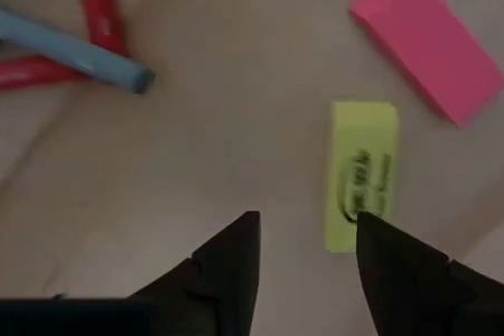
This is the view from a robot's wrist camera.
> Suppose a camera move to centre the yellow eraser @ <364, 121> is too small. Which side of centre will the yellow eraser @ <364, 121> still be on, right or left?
right
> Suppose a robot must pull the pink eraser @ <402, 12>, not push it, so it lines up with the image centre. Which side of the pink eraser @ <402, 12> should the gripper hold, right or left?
left
